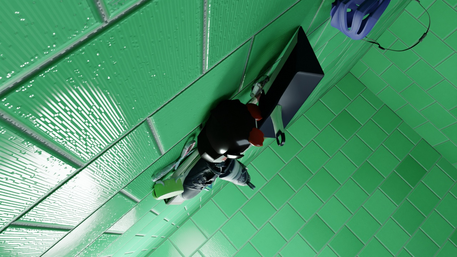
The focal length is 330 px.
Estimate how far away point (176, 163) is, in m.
0.89
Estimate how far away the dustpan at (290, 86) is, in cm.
78.2
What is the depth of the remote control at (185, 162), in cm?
99.0
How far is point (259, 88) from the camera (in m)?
0.88
